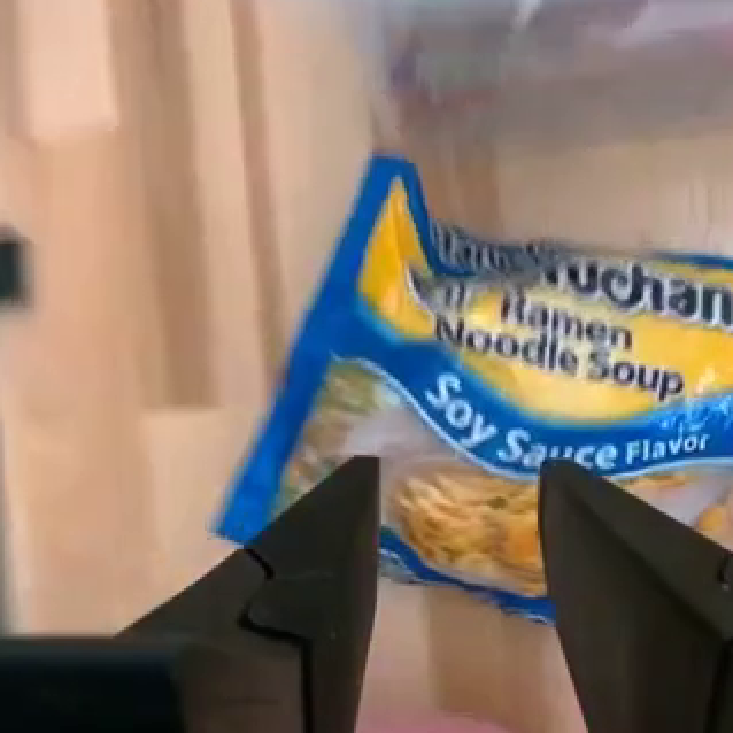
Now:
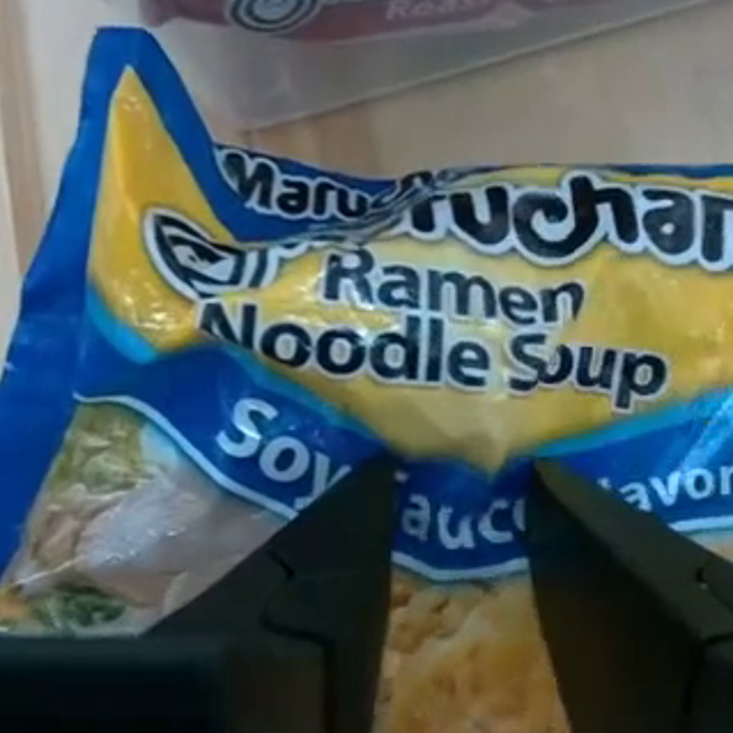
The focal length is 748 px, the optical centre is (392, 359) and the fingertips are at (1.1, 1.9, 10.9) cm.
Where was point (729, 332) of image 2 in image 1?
[711, 361]
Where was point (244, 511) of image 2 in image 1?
[434, 439]
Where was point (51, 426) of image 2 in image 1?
[316, 371]
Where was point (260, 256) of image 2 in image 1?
[461, 291]
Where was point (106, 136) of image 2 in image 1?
[380, 217]
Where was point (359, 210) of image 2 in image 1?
[500, 265]
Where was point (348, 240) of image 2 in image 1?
[509, 286]
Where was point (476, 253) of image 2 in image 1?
[578, 303]
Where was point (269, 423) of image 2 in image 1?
[455, 390]
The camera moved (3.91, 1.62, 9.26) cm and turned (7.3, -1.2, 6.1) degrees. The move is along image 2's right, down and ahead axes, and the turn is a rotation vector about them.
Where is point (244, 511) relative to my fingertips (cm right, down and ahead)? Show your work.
Same point in image 1: (434, 439)
Lens distortion: small
Corrected for the turn = (434, 439) rotated by (-7.3, 1.2, -6.1) degrees = (464, 531)
Disparity in x = 464 − 244 = 220 px
Pixels from centre = 464 − 392 = 72 px
Depth = (focal length × move right − pixels from centre × move ahead) / disparity = (748 × 3.91 − 72 × 9.26) / 220 = (2924.68 − 666.72) / 220 = 2257.96 / 220 = 10.3 cm
Right of the camera = (x − centre x) × depth / focal length = (244 − 392) × 10.3 / 748 = -2.0 cm
Down from the camera = (y − centre y) × depth / focal length = (511 − 359) × 10.3 / 748 = 2.1 cm
Offset = (right, down, depth) − fingertips = (-2.0, 2.1, 10.3) − (1.1, 1.9, 10.9) = (-3.1, 0.2, -0.6) cm
Between the fingers? maybe
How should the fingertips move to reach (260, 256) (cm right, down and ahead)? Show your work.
Same point in image 1: (461, 291)
Lens distortion: small
Corrected for the turn = (461, 291) rotated by (-7.3, 1.2, -6.1) degrees = (474, 379)
Disparity in x = 474 − 260 = 214 px
Pixels from centre = 474 − 392 = 82 px
Depth = (focal length × move right − pixels from centre × move ahead) / disparity = (748 × 3.91 − 82 × 9.26) / 214 = (2924.68 − 759.32) / 214 = 2165.36 / 214 = 10.1 cm
Right of the camera = (x − centre x) × depth / focal length = (260 − 392) × 10.1 / 748 = -1.8 cm
Down from the camera = (y − centre y) × depth / focal length = (256 − 359) × 10.1 / 748 = -1.4 cm
Offset = (right, down, depth) − fingertips = (-1.8, -1.4, 10.1) − (1.1, 1.9, 10.9) = (-2.9, -3.3, -0.8) cm
Between the fingers? no
